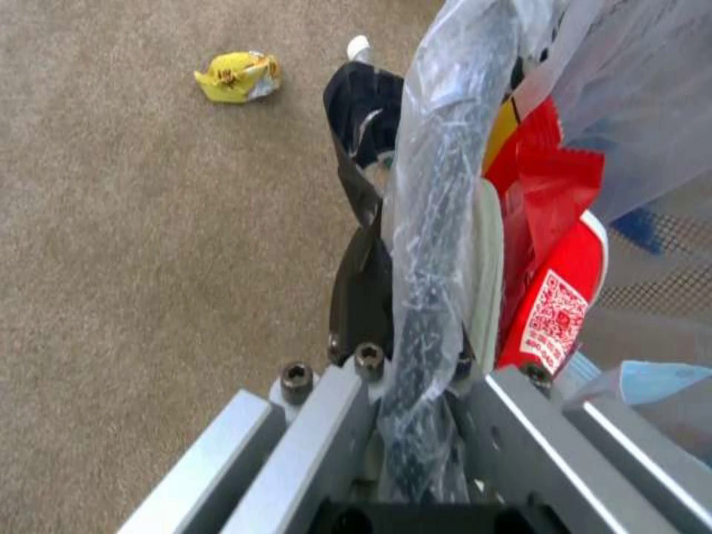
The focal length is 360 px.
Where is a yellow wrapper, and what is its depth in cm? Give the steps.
Location: (238, 76)
Endpoints: (200, 85), (280, 69)
Span in pixels = √((280 − 200)² + (85 − 69)²) = 82 px
Physical span ≈ 9.4 cm
Distance = focal length × physical span / span in pixels = 360 × 9.4 / 82 = 41.3 cm
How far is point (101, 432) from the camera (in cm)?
30.8
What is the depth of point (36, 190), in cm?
35.8
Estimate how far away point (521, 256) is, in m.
0.161
